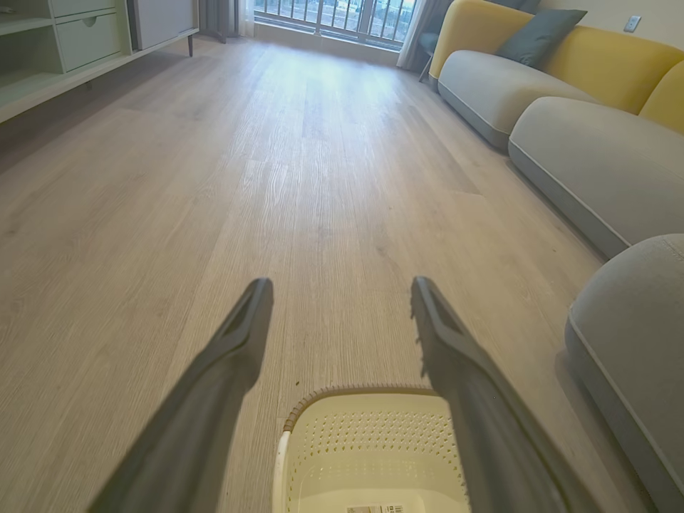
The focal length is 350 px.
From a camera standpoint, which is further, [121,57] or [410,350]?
[121,57]

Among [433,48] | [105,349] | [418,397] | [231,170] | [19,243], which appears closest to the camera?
[418,397]

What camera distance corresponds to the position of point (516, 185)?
1.51 metres

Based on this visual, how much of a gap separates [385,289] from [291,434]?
480 mm

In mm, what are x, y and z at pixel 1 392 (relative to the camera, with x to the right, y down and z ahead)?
(-521, 208, 527)

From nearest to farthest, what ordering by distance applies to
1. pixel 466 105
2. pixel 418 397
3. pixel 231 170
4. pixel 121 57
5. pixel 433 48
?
pixel 418 397
pixel 231 170
pixel 121 57
pixel 466 105
pixel 433 48

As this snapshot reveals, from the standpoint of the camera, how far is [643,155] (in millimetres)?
992

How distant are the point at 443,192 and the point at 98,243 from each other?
1110 millimetres

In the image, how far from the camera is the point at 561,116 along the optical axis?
1357 millimetres

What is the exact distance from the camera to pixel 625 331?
21.96 inches

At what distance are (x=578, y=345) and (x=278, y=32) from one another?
11.848ft

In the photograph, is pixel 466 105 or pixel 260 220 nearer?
pixel 260 220

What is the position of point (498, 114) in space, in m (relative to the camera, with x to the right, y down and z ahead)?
(0.817, -0.746, 1.768)

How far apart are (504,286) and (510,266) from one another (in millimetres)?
105

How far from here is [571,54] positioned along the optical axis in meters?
2.05

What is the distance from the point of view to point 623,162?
104.3cm

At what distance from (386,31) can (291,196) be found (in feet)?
11.06

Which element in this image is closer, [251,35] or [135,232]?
[135,232]

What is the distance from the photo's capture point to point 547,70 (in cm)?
224.6

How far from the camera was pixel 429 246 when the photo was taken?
1017 mm

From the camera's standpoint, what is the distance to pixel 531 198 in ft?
4.71

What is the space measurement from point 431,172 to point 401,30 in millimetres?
2965

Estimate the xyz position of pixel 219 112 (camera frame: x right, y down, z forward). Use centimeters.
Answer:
(-55.8, -65.2, 156.7)
